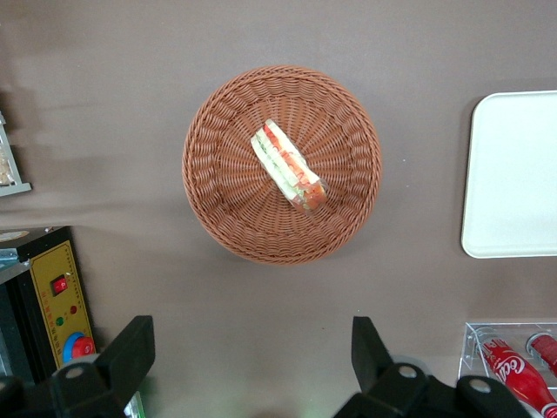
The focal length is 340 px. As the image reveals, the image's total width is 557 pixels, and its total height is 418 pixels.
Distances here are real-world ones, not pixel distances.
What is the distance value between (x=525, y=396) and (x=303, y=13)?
2.086 feet

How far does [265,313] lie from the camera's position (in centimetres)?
61.4

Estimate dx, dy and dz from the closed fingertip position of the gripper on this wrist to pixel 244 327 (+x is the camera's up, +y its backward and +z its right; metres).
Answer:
(-0.159, -0.460, -0.056)

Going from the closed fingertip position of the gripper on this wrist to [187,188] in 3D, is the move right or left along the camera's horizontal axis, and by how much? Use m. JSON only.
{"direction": "left", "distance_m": 0.128}

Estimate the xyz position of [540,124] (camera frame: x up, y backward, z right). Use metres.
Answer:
(0.137, -0.518, 0.401)

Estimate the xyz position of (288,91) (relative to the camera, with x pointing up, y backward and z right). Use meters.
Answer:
(0.181, -0.500, 0.011)

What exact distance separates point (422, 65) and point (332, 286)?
0.382 metres

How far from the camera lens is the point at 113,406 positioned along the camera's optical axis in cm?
8.4

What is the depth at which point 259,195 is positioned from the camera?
549 millimetres

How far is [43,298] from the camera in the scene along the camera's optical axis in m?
0.512

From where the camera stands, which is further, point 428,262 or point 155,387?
point 155,387

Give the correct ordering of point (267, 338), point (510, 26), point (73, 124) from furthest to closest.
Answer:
point (267, 338)
point (73, 124)
point (510, 26)

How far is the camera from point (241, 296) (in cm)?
60.8

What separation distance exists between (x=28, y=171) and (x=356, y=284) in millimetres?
590

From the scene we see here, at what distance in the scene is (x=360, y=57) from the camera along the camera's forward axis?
0.503 metres

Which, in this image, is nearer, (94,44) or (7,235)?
(94,44)

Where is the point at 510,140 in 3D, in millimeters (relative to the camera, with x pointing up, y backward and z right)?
(114, -525, 360)

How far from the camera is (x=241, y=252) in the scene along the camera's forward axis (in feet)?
1.728

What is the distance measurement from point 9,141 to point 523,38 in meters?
0.812

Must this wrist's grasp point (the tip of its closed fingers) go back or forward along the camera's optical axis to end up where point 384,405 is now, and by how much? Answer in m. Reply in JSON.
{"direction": "back", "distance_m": 0.080}

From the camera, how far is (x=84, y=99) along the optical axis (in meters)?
0.530

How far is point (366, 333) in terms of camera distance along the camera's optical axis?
0.129 m

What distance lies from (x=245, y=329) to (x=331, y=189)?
304 millimetres

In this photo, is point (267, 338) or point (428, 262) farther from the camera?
point (267, 338)

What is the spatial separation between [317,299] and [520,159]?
40.1 cm

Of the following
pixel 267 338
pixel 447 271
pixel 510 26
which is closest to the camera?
pixel 510 26

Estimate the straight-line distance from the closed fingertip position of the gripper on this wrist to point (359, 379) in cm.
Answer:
5.5
